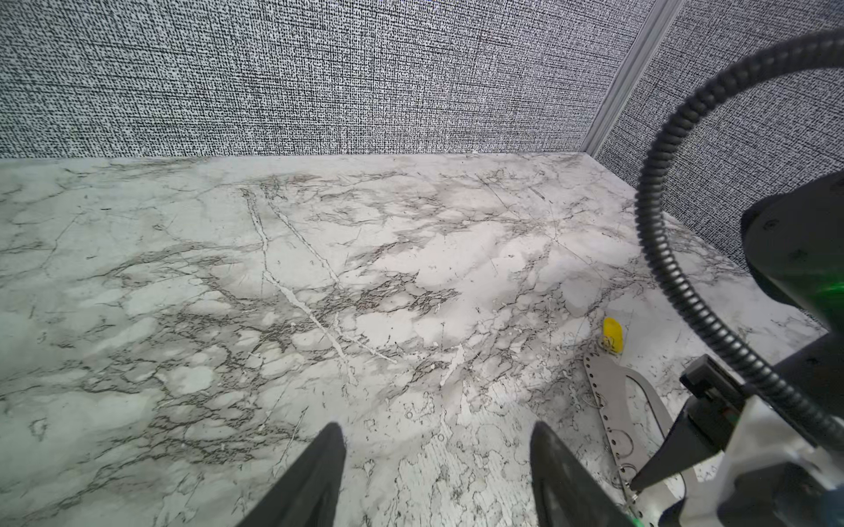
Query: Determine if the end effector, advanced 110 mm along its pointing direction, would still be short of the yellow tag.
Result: Yes.
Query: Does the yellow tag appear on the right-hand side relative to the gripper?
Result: Yes.
